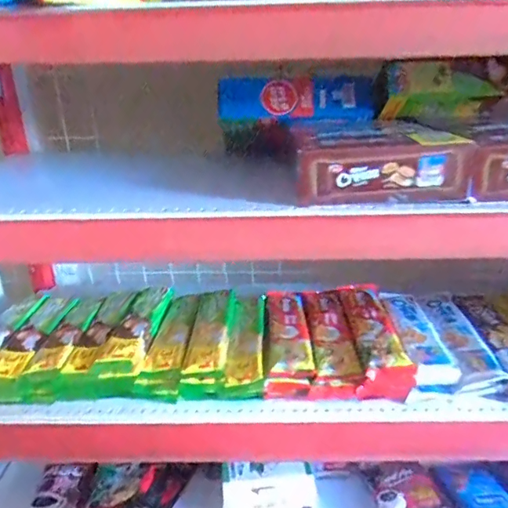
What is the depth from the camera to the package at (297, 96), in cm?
61.0
